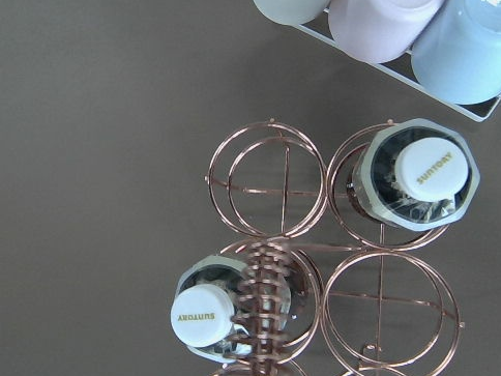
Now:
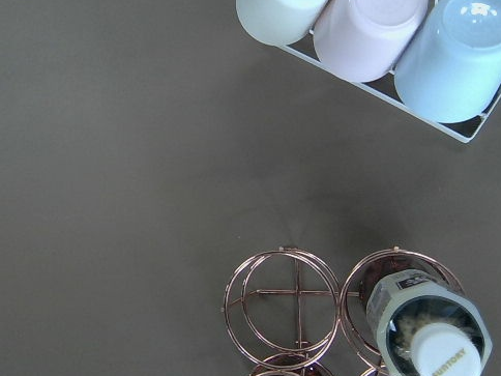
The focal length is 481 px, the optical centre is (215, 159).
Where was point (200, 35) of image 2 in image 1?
[210, 13]
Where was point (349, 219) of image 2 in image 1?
hidden
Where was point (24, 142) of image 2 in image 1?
[32, 125]
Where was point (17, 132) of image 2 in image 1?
[24, 114]
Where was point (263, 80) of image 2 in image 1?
[276, 60]
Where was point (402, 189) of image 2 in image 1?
hidden
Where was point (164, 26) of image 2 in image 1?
[172, 4]
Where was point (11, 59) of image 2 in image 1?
[15, 39]
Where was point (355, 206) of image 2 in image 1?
hidden
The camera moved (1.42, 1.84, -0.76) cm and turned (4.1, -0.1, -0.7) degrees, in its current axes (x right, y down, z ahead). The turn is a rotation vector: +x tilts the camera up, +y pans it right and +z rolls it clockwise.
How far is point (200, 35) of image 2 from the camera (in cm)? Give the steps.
Same point in image 1: (210, 13)
Lens distortion: small
Corrected for the turn = (210, 13) rotated by (-4.1, 0.1, 0.7) degrees = (212, 50)
Shift in y = 50 - 35 = 15 px
Pixels from centre = 50 - 159 = -109 px
Depth = (focal length · move down - pixels from centre · move ahead) / shift = (481 · 1.84 - (-109) · (-0.76)) / 15 = (885.04 - 82.84) / 15 = 802.2 / 15 = 53.5 cm
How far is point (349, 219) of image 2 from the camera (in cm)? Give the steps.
Same point in image 1: hidden, so can't triangulate
Estimated depth ≈ 45.9 cm
